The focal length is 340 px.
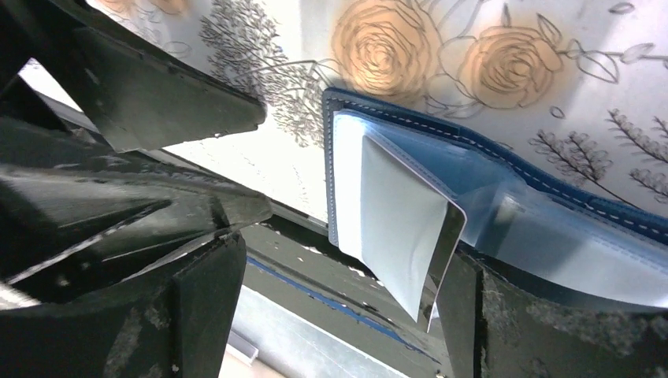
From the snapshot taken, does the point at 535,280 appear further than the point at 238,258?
No

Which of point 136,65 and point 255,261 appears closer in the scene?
point 136,65

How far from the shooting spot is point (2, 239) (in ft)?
0.338

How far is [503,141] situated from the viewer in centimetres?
11.9

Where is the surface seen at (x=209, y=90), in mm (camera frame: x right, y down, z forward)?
(-56, -45, 150)

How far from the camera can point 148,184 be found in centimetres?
10.4

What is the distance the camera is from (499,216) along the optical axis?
0.124 meters

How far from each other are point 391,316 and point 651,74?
0.196 m

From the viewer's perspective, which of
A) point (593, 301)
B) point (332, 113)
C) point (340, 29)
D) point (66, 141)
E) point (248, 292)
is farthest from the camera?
point (248, 292)

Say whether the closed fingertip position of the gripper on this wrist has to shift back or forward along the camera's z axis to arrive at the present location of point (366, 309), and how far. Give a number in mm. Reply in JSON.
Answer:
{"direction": "forward", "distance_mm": 101}

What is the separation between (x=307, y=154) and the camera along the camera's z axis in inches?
6.83

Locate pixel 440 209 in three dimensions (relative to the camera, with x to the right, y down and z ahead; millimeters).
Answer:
(34, 6, 112)

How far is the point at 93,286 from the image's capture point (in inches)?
4.77

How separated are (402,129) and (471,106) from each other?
25mm

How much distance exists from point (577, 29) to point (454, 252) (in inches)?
2.85

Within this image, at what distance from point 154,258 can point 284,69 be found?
0.091 metres

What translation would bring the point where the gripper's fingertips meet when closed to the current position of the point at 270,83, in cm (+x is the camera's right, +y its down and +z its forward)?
(-2.9, -6.8, 0.5)

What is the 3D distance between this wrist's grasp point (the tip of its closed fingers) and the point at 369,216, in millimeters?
17

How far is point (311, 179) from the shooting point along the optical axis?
0.185 m

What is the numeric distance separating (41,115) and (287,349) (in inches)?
14.58

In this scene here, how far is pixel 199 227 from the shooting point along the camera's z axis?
0.406 feet

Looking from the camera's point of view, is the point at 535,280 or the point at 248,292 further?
the point at 248,292

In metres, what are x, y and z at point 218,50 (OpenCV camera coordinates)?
(-0.055, -0.066, 0.157)

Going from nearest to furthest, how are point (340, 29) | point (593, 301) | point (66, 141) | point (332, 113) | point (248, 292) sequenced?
point (593, 301)
point (66, 141)
point (340, 29)
point (332, 113)
point (248, 292)

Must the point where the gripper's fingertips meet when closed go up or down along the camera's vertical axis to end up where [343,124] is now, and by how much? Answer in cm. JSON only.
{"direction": "up", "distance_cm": 4.6}

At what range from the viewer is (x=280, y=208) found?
0.224 metres

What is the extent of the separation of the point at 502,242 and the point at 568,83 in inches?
2.31
